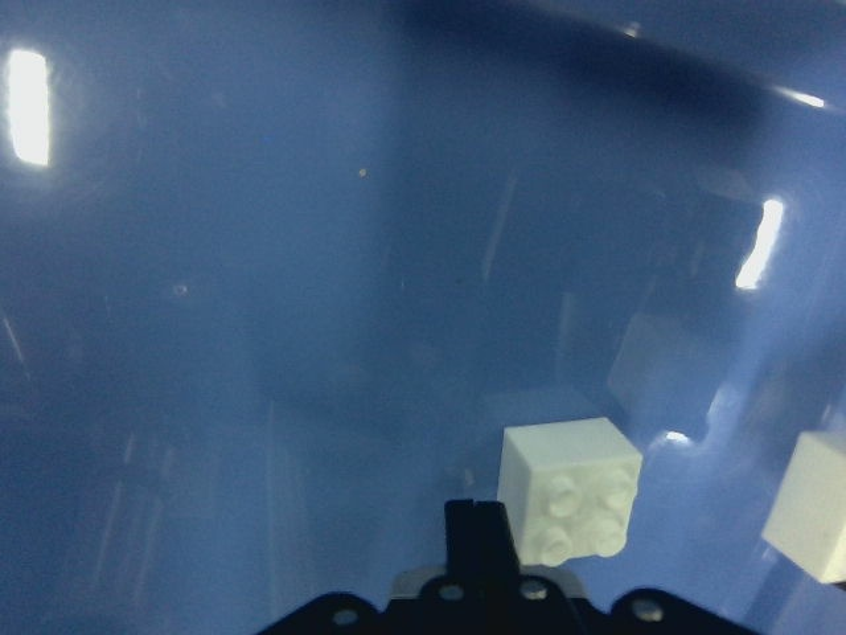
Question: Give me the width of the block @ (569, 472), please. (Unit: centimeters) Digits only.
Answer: 3.8

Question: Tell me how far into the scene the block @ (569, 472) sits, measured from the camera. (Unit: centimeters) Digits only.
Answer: 15.8

